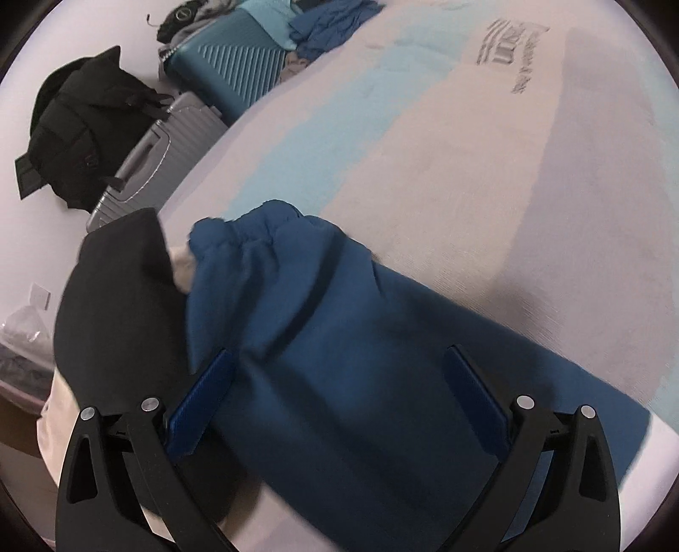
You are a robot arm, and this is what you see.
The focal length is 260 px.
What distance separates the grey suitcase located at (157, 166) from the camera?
43.9 cm

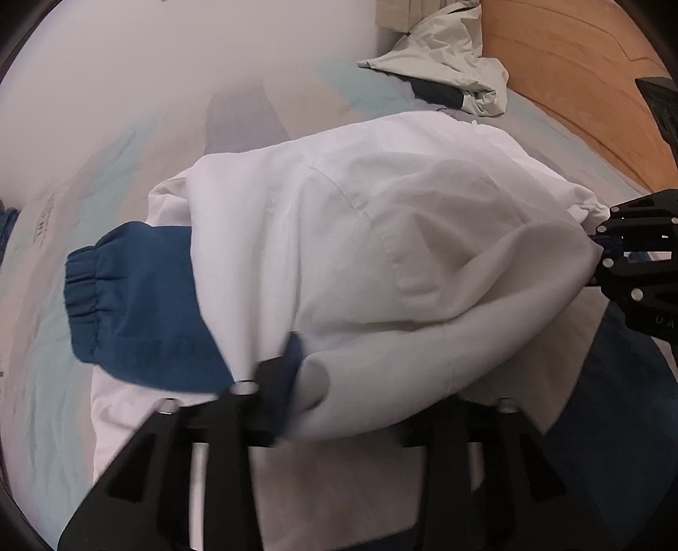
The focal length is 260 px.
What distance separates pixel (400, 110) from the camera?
41.9 cm

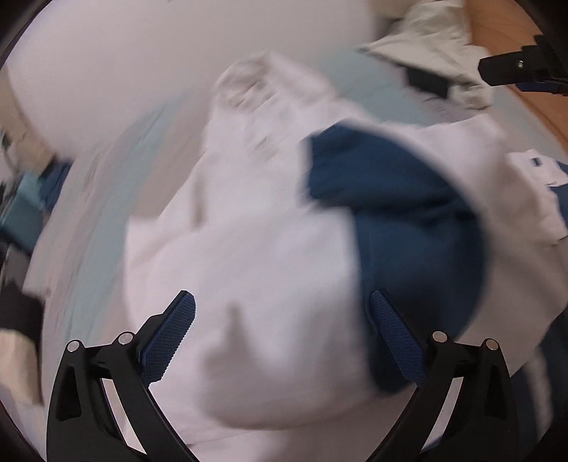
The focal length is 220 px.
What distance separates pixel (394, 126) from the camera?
22.1 cm

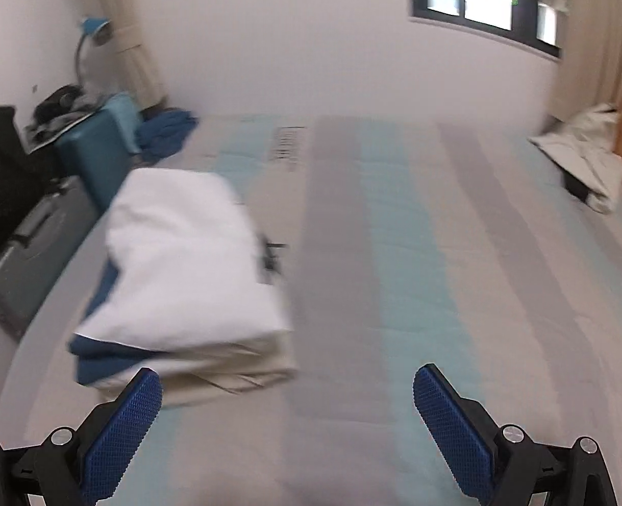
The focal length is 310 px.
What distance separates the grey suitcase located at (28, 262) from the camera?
54.5 cm

